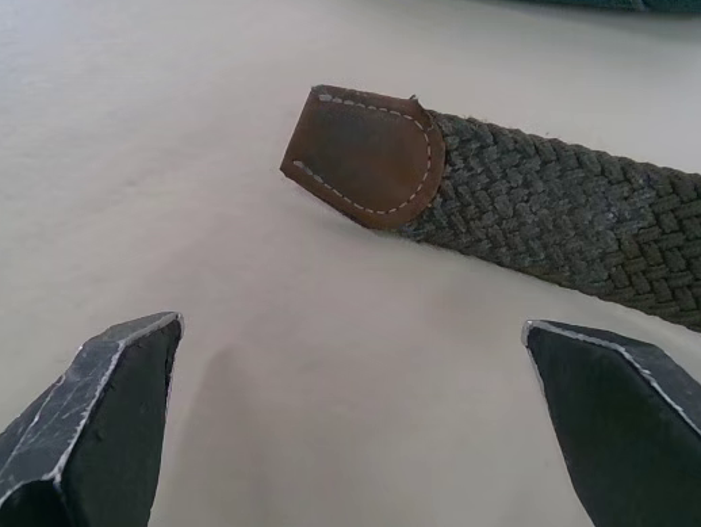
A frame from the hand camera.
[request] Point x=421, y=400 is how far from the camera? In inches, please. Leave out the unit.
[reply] 4.5
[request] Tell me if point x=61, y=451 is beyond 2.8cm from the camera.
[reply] yes
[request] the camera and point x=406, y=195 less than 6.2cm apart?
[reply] no
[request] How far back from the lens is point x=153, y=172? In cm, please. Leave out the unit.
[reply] 14.6
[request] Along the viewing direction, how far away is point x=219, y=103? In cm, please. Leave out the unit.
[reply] 16.1
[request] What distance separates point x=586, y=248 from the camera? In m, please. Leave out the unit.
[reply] 0.124
